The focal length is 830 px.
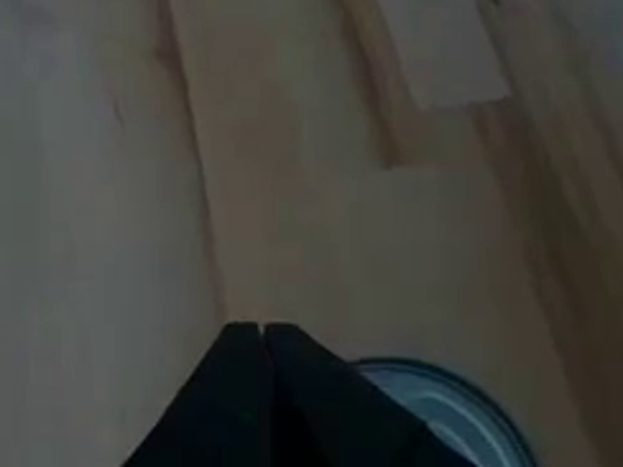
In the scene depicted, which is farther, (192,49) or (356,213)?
(192,49)

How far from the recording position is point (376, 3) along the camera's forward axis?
385 millimetres

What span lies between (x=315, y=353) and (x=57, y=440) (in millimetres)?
208

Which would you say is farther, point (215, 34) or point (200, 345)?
point (215, 34)

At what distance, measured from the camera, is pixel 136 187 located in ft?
1.07

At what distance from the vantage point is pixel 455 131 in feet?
1.16

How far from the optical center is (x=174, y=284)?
0.31 meters

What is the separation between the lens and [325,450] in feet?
0.24

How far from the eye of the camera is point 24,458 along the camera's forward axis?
0.891 ft

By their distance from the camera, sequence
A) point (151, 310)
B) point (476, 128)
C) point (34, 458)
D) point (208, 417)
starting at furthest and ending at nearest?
point (476, 128) → point (151, 310) → point (34, 458) → point (208, 417)

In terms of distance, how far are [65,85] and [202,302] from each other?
0.12 meters

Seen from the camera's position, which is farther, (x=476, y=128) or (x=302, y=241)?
(x=476, y=128)

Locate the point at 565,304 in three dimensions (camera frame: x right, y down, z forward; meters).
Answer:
(0.090, 0.026, 0.320)

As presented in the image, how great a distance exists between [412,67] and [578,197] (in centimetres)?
8.7

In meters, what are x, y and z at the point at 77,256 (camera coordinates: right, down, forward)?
(-0.090, 0.009, 0.310)

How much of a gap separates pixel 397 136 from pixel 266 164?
5.5 centimetres

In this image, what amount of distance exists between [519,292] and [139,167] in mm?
153

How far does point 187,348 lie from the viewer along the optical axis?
0.30m

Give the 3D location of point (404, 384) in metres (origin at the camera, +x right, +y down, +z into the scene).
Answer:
(0.030, 0.051, 0.289)

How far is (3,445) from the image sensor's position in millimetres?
273

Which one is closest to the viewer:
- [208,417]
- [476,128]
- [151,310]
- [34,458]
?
[208,417]

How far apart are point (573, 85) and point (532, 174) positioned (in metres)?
0.05

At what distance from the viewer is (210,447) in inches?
2.75
